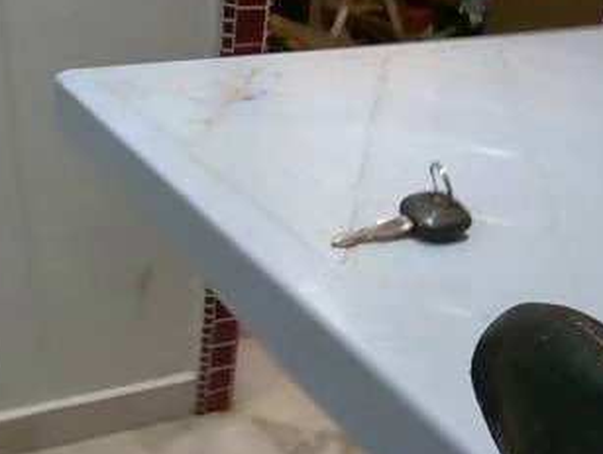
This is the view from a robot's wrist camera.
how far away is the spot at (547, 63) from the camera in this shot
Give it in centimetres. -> approx. 89 centimetres
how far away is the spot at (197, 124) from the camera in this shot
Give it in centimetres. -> approx. 59 centimetres
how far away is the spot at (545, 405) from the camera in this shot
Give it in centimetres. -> approx. 9 centimetres
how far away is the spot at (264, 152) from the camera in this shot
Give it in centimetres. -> approx. 55 centimetres
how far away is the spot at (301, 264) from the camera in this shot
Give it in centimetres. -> approx. 41 centimetres
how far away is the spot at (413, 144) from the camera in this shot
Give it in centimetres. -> approx. 59 centimetres
